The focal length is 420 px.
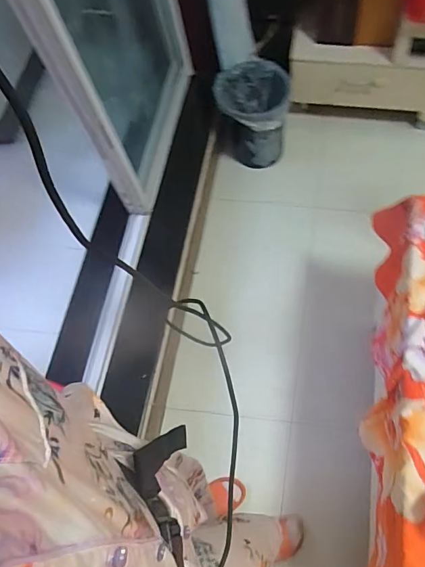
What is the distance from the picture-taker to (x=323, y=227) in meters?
1.580

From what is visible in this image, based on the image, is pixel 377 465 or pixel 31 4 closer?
pixel 377 465

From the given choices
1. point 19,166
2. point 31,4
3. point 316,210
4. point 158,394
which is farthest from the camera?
point 19,166

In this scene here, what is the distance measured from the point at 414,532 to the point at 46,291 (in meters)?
1.627

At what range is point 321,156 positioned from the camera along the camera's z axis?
5.773 feet

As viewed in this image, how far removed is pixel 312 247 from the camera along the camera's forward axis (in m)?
1.635

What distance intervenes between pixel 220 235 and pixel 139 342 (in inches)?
27.44

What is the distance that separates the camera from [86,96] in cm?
115.8

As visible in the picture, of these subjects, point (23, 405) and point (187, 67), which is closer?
point (23, 405)

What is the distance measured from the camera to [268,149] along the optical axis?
167.3 cm

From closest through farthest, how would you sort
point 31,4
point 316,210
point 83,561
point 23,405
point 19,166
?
point 83,561
point 23,405
point 31,4
point 316,210
point 19,166

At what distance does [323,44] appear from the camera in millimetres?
1676

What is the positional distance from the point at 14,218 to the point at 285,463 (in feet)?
4.598

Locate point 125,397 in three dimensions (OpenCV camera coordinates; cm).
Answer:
(-24.3, 35.0, 125.5)

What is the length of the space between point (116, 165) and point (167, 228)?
0.514 meters

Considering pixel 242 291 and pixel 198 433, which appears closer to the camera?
pixel 198 433

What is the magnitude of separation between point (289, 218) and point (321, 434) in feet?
2.733

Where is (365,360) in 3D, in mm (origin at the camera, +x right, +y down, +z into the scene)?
(631, 323, 1598)

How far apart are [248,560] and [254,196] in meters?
1.397

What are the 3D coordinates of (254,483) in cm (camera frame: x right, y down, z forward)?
(13.1, 61.5, 118.9)

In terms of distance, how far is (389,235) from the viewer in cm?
105.1

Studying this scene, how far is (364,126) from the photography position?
1.816 meters

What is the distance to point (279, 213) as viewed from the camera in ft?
5.435
